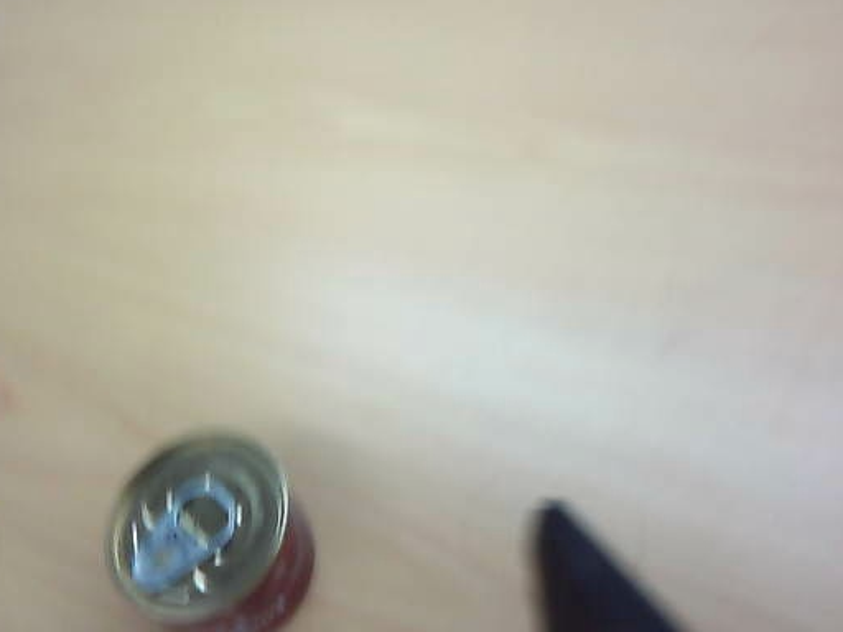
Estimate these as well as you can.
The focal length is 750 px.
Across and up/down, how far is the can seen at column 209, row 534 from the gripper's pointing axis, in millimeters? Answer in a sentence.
The alignment correction needed for the can seen at column 209, row 534 in gripper coordinates is 27mm to the left and 102mm down.
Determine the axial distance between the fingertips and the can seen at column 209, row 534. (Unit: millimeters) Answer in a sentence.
The approach-axis offset between the TCP and the can seen at column 209, row 534 is 74mm.
